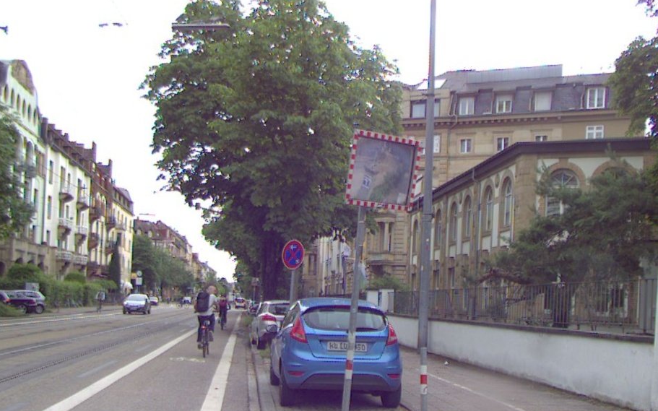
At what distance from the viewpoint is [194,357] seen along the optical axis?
15781 mm

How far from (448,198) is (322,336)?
31958mm

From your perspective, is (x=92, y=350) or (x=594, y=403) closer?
(x=594, y=403)

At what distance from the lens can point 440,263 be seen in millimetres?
40687

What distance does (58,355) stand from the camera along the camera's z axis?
13.8 meters

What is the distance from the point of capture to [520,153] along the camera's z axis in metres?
30.3

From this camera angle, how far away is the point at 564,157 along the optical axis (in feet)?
97.8

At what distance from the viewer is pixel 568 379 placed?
11196mm

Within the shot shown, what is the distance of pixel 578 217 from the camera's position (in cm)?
2288

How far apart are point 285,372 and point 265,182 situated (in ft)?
38.1

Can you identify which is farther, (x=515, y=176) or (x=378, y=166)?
(x=515, y=176)

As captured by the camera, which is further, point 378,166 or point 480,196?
point 480,196

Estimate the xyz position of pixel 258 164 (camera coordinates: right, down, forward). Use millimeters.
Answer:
(-1656, -918, 16905)

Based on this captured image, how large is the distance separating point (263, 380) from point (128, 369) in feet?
7.95

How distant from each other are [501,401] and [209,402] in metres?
4.05

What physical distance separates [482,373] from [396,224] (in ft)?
153

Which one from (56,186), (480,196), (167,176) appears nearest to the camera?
(480,196)

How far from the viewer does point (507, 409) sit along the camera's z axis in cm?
910

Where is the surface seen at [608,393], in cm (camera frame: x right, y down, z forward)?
(394, 254, 995)

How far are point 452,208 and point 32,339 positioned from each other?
2736cm

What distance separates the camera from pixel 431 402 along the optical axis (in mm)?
9607

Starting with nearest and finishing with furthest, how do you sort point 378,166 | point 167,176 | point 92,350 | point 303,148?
point 378,166
point 92,350
point 303,148
point 167,176

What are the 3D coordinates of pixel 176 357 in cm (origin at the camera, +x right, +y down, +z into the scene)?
(-329, 315, 1495)
